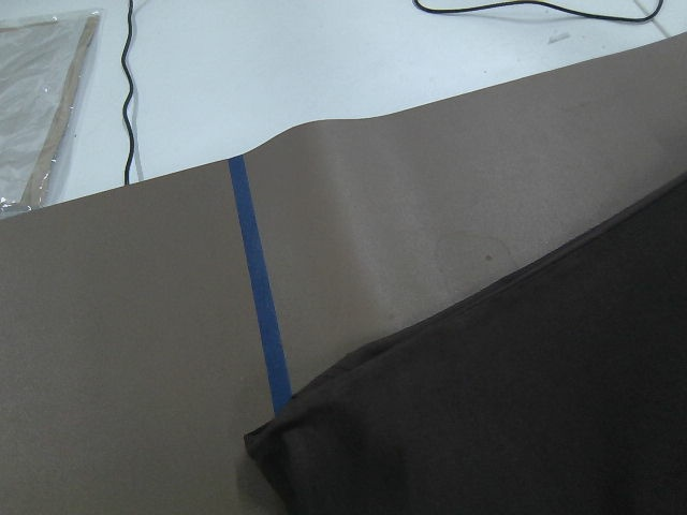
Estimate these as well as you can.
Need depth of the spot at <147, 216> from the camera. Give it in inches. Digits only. 11.9
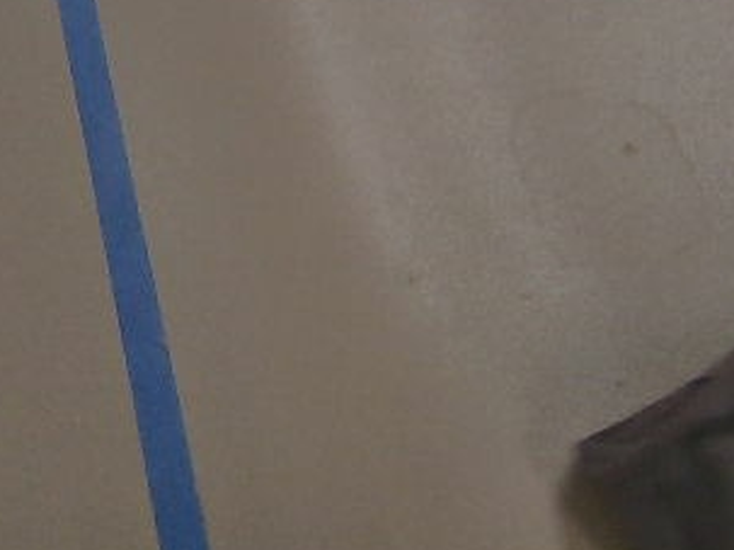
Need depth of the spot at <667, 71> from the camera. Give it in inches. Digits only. 10.9
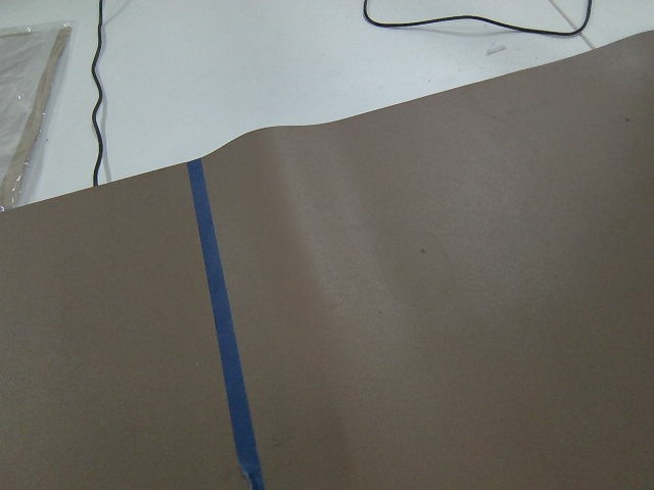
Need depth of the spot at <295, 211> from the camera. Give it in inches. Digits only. 11.8
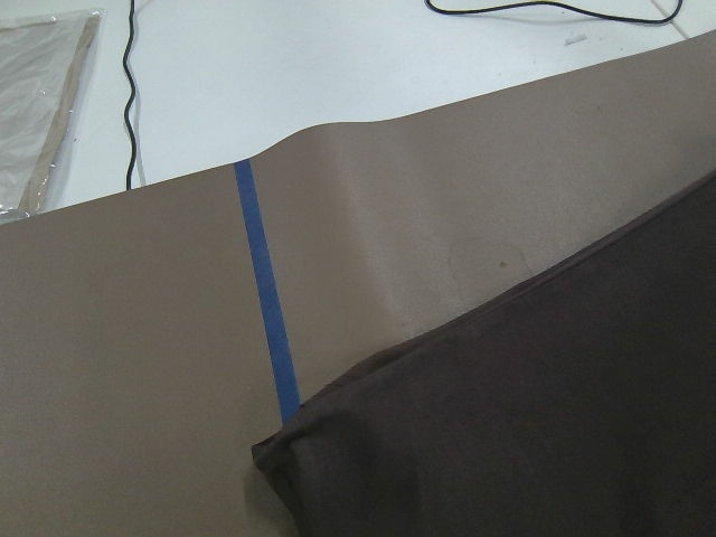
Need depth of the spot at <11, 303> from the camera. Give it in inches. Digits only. 11.3
